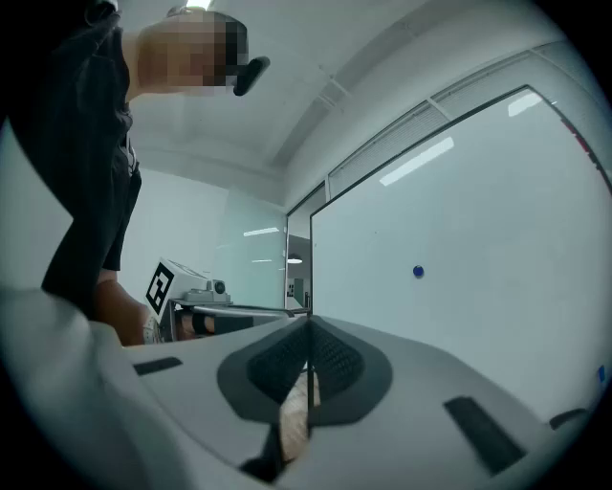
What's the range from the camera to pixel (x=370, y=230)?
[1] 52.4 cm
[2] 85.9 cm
1
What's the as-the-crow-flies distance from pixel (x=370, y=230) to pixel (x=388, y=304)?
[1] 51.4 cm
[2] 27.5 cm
2
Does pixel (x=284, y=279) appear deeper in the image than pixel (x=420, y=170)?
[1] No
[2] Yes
2
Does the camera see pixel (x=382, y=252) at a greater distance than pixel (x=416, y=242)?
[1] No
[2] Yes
2
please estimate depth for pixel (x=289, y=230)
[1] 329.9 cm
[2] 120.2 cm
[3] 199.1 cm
3
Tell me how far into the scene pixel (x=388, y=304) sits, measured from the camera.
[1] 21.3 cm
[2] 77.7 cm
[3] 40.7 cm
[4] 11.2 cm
3
